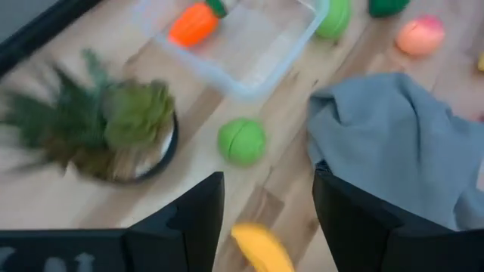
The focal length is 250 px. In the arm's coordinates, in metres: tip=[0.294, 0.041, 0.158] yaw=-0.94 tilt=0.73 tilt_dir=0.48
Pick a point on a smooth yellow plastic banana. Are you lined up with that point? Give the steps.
Smooth yellow plastic banana: at (262, 249)
Spot straight below the gripper: (233, 212)
Offset right in the image ~ 0.025 m
Offset up in the image ~ -0.035 m
Image right, in the arm's axes = (cos(yaw), sin(yaw)) = (cos(-0.94), sin(-0.94)) = (0.590, -0.808)
Image up, in the arm's axes = (-sin(yaw), cos(yaw)) = (0.808, 0.590)
Move = offset right * image right + offset up * image up = 0.025 * (0.590, -0.808) + (-0.035) * (0.808, 0.590) = (-0.014, -0.041) m
Goal = tip + move = (0.294, 0.041) + (-0.014, -0.041) = (0.280, 0.000) m
Length of the move = sqrt((-0.014)**2 + (-0.041)**2) = 0.043 m
Lined up (within 0.02 m)? 0.043 >= 0.02, so no
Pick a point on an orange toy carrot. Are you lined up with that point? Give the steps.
Orange toy carrot: at (195, 25)
Spot straight below the gripper: (233, 212)
Offset right in the image ~ -0.053 m
Offset up in the image ~ 0.214 m
Image right, in the arm's axes = (cos(yaw), sin(yaw)) = (cos(-0.94), sin(-0.94)) = (0.590, -0.808)
Image up, in the arm's axes = (-sin(yaw), cos(yaw)) = (0.808, 0.590)
Move = offset right * image right + offset up * image up = -0.053 * (0.590, -0.808) + 0.214 * (0.808, 0.590) = (0.142, 0.169) m
Goal = tip + move = (0.294, 0.041) + (0.142, 0.169) = (0.436, 0.210) m
Length of the move = sqrt(0.142**2 + 0.169**2) = 0.221 m
Lined up (within 0.02 m)? 0.221 >= 0.02, so no
